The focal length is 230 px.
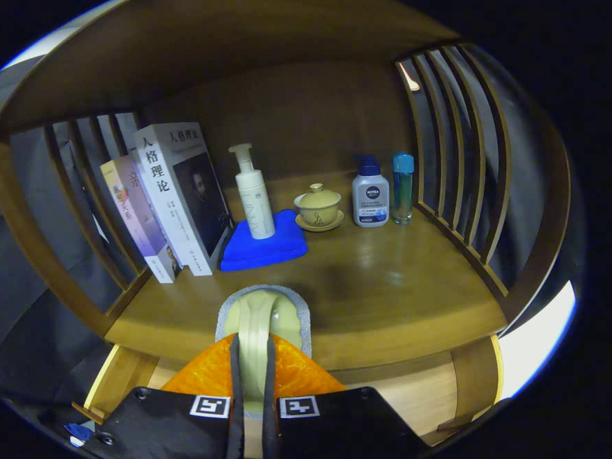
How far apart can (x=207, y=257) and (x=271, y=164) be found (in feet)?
0.77

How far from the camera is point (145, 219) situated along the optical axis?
26.0cm

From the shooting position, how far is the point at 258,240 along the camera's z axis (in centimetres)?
36.5

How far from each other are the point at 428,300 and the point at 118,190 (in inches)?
16.56

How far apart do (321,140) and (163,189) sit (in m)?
0.29

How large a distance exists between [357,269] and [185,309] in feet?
0.78

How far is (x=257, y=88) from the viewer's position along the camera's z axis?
0.33 m

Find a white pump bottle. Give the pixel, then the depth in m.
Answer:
[254,196], 0.340 m

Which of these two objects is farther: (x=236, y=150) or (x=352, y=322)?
(x=236, y=150)

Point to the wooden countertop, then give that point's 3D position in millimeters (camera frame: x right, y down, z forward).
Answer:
(397, 293), at (113, 82, 245)

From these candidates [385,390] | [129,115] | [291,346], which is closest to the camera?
[291,346]

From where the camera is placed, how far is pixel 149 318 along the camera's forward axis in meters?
0.23

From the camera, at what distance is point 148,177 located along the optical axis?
238 mm

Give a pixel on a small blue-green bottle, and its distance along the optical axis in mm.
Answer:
(402, 189), 351 mm

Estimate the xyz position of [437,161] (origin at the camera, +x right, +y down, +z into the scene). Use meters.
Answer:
(0.222, -0.128, 0.309)

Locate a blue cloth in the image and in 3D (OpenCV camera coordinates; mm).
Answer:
(286, 251), at (-27, 37, 330)

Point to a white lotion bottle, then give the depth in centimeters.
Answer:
(370, 196), 35.8 centimeters

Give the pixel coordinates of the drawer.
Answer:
(418, 397)

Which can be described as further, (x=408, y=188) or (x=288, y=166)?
(x=288, y=166)

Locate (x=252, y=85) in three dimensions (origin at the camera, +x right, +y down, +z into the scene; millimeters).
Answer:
(-78, -310, 330)

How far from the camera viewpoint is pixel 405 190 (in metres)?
0.35

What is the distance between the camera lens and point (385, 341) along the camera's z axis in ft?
0.61

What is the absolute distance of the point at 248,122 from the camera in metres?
0.37
